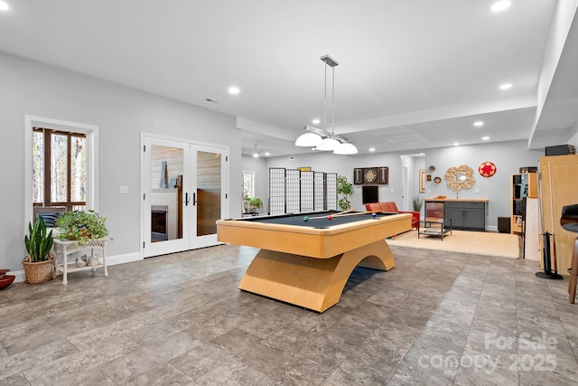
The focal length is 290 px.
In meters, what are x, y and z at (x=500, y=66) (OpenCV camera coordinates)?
(2.67, -1.60, 3.67)

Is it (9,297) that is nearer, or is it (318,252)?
(318,252)

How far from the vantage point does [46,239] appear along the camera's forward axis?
141 inches

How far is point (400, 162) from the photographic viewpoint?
9961 mm

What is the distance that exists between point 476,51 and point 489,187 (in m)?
6.37

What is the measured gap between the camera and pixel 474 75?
3.95 metres

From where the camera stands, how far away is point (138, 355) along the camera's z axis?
193cm

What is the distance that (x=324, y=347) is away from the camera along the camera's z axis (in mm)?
2041

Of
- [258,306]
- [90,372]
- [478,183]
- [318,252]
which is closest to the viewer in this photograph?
[90,372]

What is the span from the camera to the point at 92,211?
12.6 feet

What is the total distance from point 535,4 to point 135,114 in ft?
16.5

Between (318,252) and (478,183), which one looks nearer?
(318,252)

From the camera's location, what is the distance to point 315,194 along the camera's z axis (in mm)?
9047

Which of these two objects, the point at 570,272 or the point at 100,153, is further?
the point at 100,153

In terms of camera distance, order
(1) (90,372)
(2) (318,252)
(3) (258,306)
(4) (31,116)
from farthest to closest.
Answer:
1. (4) (31,116)
2. (3) (258,306)
3. (2) (318,252)
4. (1) (90,372)

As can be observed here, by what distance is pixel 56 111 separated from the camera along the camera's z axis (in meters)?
3.82

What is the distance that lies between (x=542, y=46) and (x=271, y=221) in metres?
3.55

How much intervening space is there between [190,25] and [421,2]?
215 centimetres

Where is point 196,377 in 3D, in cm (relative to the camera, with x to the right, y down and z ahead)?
(-54, 108, 170)

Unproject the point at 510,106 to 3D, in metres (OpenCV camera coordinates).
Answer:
(3.64, -1.42, 4.77)

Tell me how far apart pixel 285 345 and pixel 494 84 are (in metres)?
4.59

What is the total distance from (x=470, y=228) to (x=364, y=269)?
5839mm

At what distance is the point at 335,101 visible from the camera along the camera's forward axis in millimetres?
5121
